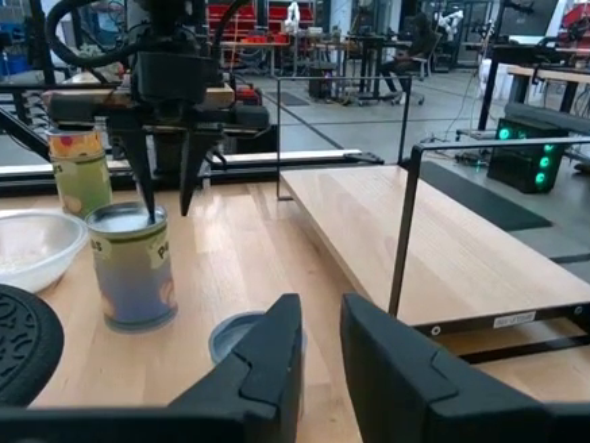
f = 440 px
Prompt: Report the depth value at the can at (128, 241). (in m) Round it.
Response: 0.36 m

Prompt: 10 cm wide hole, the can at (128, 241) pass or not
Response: yes

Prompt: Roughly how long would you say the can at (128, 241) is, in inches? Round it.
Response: 5 in

